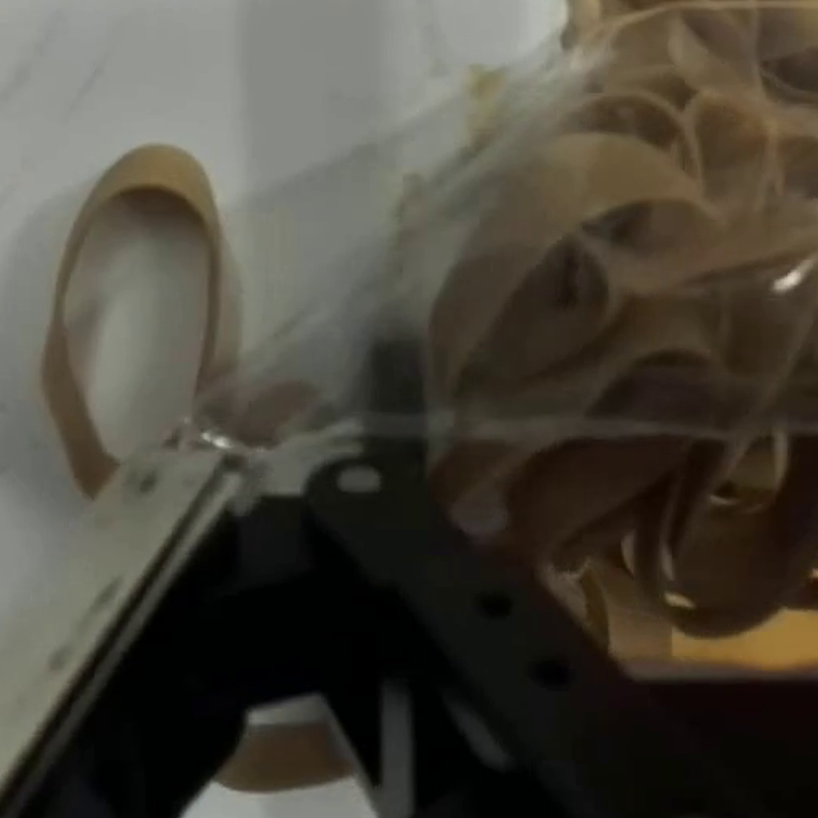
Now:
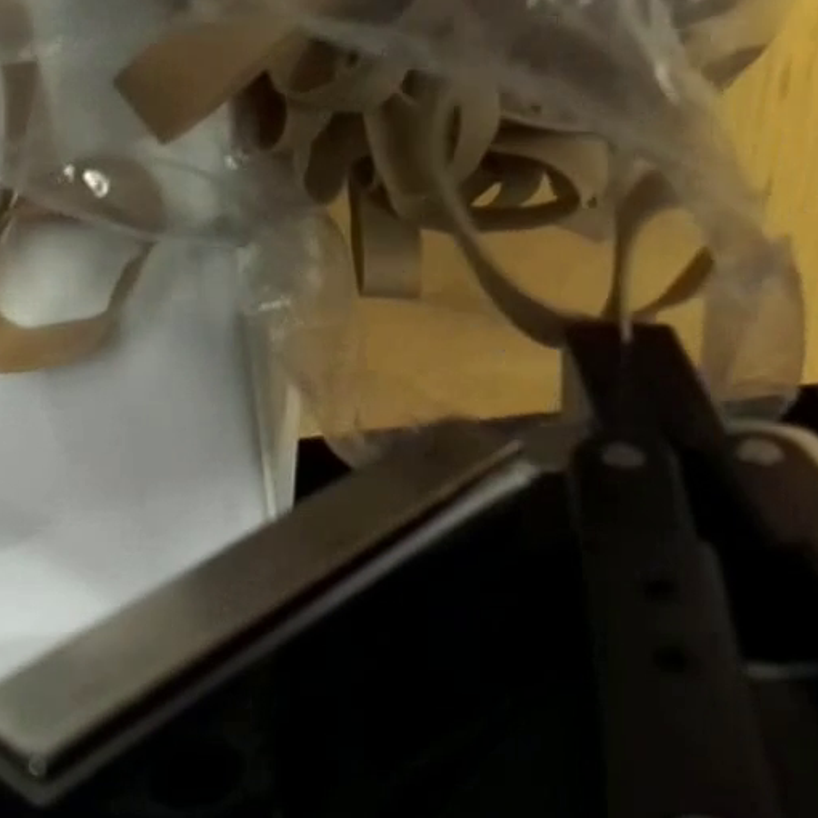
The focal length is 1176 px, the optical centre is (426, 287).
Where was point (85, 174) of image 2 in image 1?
hidden
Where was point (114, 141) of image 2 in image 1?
hidden
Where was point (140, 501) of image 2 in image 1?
out of view
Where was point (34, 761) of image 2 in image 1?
on the gripper
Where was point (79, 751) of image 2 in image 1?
on the gripper
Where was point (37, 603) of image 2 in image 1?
out of view
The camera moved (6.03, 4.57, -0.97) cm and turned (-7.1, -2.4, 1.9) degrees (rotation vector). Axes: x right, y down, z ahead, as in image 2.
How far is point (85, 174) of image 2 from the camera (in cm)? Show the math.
Match in image 1: hidden, so can't triangulate
Estimated depth ~ 20.7 cm
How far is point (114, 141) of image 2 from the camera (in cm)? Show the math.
Match in image 1: hidden, so can't triangulate
Estimated depth ~ 20.3 cm
